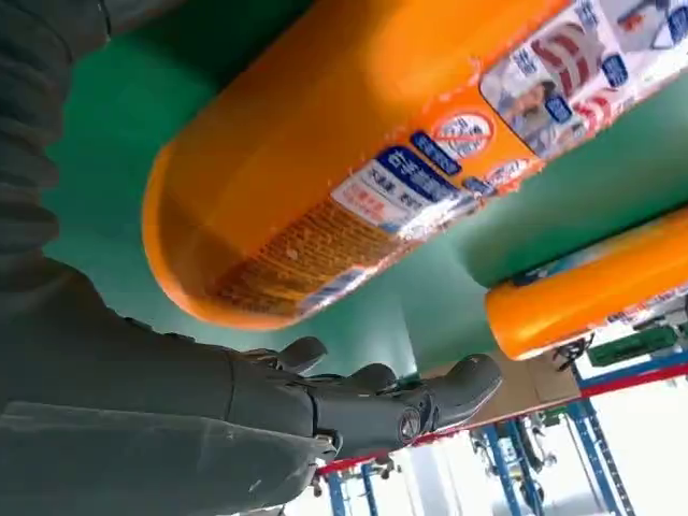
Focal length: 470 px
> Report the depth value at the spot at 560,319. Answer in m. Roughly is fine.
About 0.40 m.
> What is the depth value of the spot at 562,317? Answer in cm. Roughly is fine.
About 40 cm.
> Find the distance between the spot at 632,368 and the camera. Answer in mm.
About 2117 mm.
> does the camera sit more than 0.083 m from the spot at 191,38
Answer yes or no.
Yes.
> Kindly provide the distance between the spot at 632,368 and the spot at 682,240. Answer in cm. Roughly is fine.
About 216 cm.
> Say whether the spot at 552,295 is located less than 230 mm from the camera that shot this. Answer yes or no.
No.
